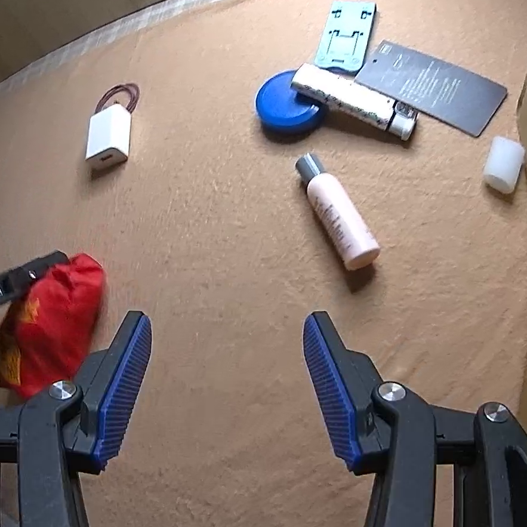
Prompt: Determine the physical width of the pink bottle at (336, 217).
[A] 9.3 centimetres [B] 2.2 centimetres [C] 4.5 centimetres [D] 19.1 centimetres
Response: [B]

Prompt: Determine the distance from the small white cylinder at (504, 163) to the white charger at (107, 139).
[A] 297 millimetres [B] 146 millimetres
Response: [A]

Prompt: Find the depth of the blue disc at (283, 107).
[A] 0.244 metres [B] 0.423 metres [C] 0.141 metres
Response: [A]

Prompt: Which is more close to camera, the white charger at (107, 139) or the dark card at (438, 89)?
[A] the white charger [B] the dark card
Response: [B]

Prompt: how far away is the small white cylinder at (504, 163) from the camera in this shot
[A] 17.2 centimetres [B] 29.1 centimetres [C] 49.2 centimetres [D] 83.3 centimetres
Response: [A]

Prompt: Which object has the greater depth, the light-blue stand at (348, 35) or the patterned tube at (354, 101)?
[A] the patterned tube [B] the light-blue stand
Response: [B]

